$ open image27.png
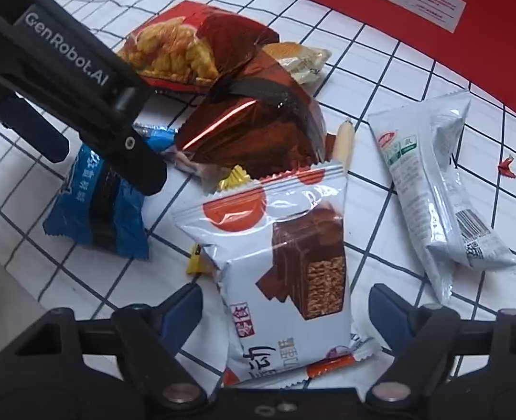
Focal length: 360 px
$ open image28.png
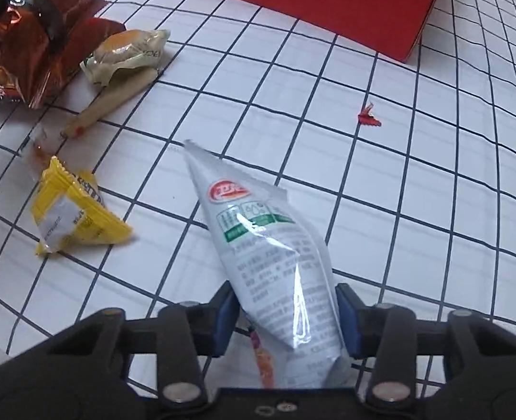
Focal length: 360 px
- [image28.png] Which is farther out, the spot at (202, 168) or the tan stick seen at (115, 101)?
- The tan stick seen at (115, 101)
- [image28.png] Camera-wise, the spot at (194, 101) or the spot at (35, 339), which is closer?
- The spot at (35, 339)
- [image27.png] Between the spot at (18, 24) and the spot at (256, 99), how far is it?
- 11cm
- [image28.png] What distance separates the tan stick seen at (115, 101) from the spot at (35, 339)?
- 17cm
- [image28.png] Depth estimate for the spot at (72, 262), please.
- 19cm
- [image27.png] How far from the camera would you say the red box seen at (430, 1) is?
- 23cm
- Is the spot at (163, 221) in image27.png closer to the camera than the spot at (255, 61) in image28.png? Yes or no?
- Yes
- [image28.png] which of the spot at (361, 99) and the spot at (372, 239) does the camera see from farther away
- The spot at (361, 99)
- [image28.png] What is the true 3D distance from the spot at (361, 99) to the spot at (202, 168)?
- 15cm
